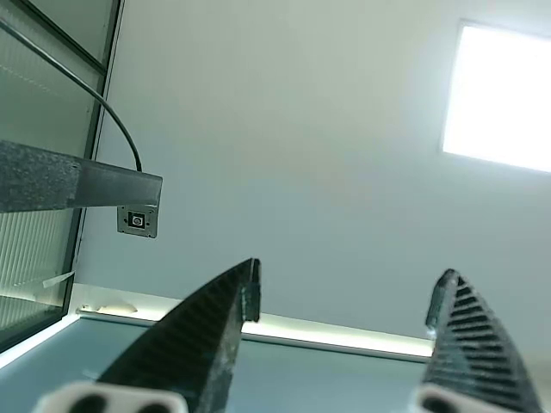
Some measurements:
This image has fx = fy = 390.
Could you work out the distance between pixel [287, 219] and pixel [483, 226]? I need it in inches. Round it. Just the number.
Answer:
47
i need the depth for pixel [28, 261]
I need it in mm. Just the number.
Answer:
1935
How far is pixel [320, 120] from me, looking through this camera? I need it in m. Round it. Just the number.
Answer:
2.29
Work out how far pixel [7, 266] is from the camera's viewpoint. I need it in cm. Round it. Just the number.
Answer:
178
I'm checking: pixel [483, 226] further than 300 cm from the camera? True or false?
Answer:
False.
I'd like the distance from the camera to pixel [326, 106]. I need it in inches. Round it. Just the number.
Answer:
90
